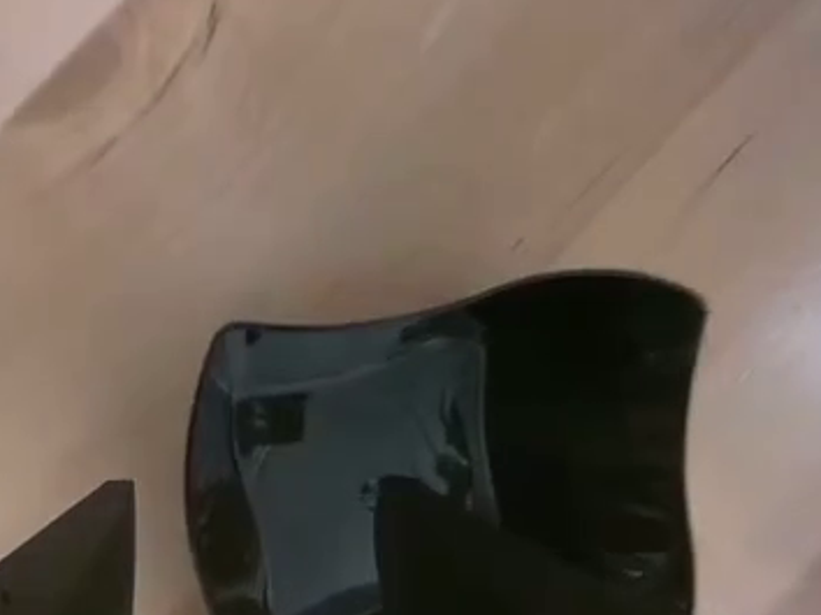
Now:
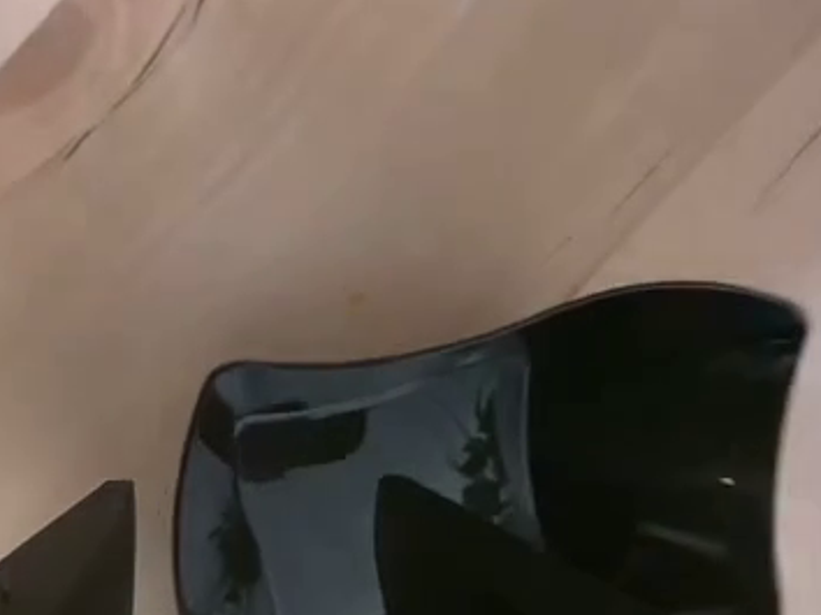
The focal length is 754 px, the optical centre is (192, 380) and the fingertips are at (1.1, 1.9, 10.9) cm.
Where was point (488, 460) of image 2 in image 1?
[452, 434]
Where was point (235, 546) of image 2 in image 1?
[233, 509]
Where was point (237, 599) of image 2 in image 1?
[235, 567]
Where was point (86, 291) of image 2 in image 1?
[111, 272]
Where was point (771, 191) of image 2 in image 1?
[698, 199]
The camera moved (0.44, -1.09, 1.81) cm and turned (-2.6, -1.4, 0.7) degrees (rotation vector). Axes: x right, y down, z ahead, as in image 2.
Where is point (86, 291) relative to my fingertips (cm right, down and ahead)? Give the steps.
Same point in image 1: (111, 272)
Lens distortion: small
Without the rotation = (111, 272) rotated by (2.6, 1.4, -0.7) degrees = (128, 238)
Parallax in y = 238 − 291 = -53 px
Pixels from centre = 238 − 380 = -142 px
Depth = (focal length × move down − pixels from centre × move ahead) / parallax = (754 × (-1.09) − (-142) × 1.81) / (-53) = (-821.86 − (-257.02)) / (-53) = -564.84 / (-53) = 10.7 cm
Right of the camera = (x − centre x) × depth / focal length = (86 − 192) × 10.7 / 754 = -1.5 cm
Down from the camera = (y − centre y) × depth / focal length = (291 − 380) × 10.7 / 754 = -1.3 cm
Offset = (right, down, depth) − fingertips = (-1.5, -1.3, 10.7) − (1.1, 1.9, 10.9) = (-2.6, -3.2, -0.2) cm
Between the fingers? no
